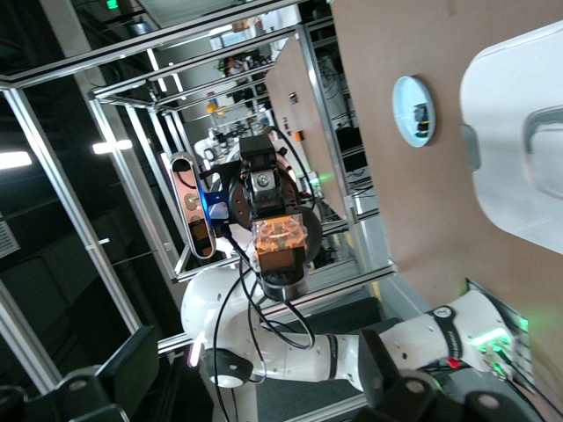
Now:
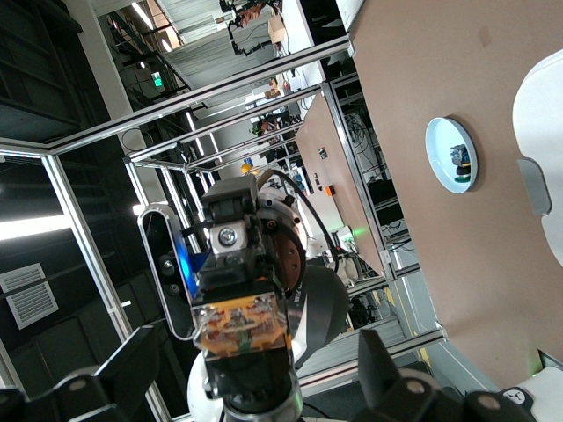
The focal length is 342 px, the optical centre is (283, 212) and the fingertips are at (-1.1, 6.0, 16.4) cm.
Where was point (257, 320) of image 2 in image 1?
[290, 230]
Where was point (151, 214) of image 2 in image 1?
[178, 160]
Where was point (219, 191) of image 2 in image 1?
[252, 148]
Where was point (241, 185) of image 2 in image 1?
[267, 144]
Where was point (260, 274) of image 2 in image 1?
[288, 204]
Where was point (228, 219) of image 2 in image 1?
[260, 168]
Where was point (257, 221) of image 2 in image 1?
[276, 170]
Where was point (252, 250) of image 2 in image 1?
[278, 189]
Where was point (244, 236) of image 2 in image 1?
[274, 180]
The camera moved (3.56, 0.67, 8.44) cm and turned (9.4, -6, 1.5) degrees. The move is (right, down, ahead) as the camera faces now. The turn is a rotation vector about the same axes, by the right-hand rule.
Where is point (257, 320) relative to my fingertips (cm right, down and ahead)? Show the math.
Match in image 1: (290, 230)
Lens distortion: small
With the camera's turn undone = (290, 230) rotated by (-9.4, 6, -1.5) degrees = (328, 287)
Shift in x = 328 − 257 = 71 px
Pixels from centre = 328 − 283 = 45 px
Depth = (focal length × move right − pixels from centre × move ahead) / shift = (342 × 3.56 − 45 × 8.44) / 71 = (1217.52 − 379.8) / 71 = 837.72 / 71 = 11.8 cm
Right of the camera = (x − centre x) × depth / focal length = (257 − 283) × 11.8 / 342 = -0.9 cm
Down from the camera = (y − centre y) × depth / focal length = (320 − 212) × 11.8 / 342 = 3.7 cm
From the fingertips = (right, down, depth) − fingertips = (-0.9, 3.7, 11.8) − (-1.1, 6.0, 16.4) = (0.2, -2.3, -4.6) cm
Would closing now pinch that exact spot? no
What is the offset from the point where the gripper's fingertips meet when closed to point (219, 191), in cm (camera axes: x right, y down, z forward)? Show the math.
Match in image 1: (252, 148)
Lens distortion: small
With the camera's turn undone = (252, 148) rotated by (-9.4, 6, -1.5) degrees = (287, 205)
Shift in x = 287 − 219 = 68 px
Pixels from centre = 287 − 283 = 4 px
Depth = (focal length × move right − pixels from centre × move ahead) / shift = (342 × 3.56 − 4 × 8.44) / 68 = (1217.52 − 33.76) / 68 = 1183.76 / 68 = 17.4 cm
Right of the camera = (x − centre x) × depth / focal length = (219 − 283) × 17.4 / 342 = -3.3 cm
Down from the camera = (y − centre y) × depth / focal length = (191 − 212) × 17.4 / 342 = -1.1 cm
From the fingertips = (right, down, depth) − fingertips = (-3.3, -1.1, 17.4) − (-1.1, 6.0, 16.4) = (-2.2, -7.1, 1.0) cm
Would closing now pinch that exact spot? no
